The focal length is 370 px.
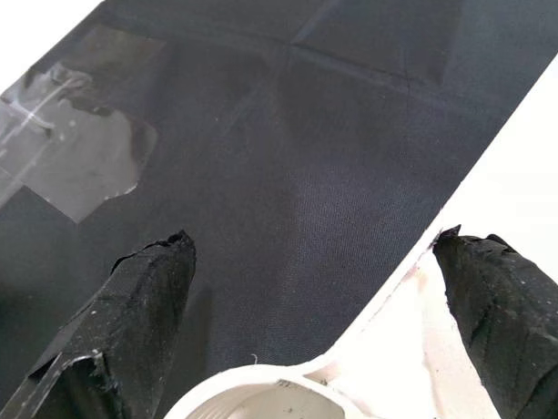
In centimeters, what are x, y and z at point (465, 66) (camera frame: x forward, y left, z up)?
(16.1, -8.3, 6.4)

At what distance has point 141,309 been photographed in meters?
0.069

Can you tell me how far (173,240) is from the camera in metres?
0.102

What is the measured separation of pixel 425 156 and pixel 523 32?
6.9 cm

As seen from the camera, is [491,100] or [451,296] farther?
[491,100]

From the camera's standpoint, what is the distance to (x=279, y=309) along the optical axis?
0.463 ft

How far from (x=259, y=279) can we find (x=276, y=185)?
0.148 feet

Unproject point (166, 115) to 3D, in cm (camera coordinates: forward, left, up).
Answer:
(19.9, 6.1, 5.1)

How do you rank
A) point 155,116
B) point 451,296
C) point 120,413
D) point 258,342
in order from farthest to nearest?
point 155,116 → point 258,342 → point 451,296 → point 120,413

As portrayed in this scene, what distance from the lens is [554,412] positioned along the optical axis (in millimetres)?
62

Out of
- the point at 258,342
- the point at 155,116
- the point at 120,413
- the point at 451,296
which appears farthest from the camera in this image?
the point at 155,116

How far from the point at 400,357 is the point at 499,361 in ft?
0.182

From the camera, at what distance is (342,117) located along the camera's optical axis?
0.173 m

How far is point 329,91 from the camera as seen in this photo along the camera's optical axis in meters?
0.176

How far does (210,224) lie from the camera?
0.553 ft

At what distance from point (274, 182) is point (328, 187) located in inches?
0.99

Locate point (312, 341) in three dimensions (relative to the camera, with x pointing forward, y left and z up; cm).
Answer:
(13.1, -1.2, -4.7)

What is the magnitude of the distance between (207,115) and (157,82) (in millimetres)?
41

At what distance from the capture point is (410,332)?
0.424ft

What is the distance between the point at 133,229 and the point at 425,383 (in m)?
0.137

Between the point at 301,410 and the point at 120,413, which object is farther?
the point at 301,410

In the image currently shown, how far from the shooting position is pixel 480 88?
6.18 inches

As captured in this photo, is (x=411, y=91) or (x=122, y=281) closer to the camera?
(x=122, y=281)
